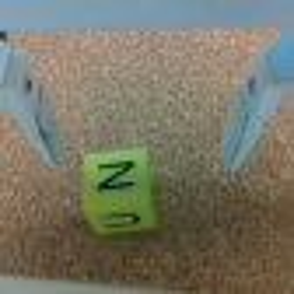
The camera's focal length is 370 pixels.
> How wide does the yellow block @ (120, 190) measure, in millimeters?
35 millimeters
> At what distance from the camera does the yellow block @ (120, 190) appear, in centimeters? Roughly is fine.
19 centimeters
